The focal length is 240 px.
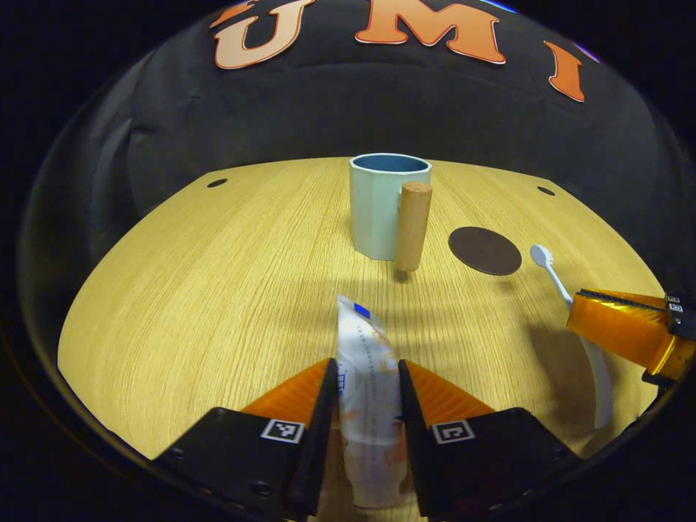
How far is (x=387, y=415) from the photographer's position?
0.093 metres

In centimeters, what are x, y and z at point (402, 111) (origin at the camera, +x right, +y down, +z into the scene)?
(12.7, -42.8, 45.5)

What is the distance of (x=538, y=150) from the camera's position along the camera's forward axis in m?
0.429

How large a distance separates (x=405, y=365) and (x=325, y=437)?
75mm

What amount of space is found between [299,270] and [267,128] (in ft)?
1.759

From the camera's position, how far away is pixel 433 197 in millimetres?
373

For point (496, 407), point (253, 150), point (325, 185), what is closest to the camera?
point (496, 407)

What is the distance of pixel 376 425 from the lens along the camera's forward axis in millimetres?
88

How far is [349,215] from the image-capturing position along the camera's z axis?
1.125ft

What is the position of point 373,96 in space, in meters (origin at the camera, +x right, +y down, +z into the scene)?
(0.054, -0.462, 0.434)

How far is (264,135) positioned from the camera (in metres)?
0.537

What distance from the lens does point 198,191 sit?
19.94 inches

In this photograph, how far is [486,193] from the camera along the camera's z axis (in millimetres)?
390

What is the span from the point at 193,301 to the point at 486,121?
747 millimetres

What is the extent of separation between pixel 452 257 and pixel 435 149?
0.445 metres

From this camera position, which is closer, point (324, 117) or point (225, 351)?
point (225, 351)

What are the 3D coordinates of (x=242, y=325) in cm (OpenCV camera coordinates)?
(-10.3, 6.9, 20.1)

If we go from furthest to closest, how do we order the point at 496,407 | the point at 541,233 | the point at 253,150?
the point at 253,150 > the point at 541,233 > the point at 496,407

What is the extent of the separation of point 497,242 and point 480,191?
19.9 centimetres

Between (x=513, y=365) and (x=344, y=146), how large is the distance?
63.2 centimetres

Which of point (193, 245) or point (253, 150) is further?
point (253, 150)

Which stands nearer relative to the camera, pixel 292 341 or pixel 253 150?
pixel 292 341

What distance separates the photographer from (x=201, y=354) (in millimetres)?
173
